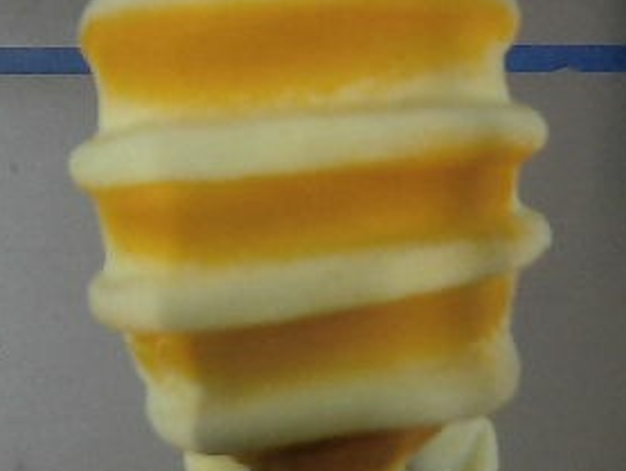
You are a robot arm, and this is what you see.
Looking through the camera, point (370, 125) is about 122 millimetres away.
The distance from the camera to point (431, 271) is 126 millimetres.
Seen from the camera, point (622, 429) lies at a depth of 419 millimetres.
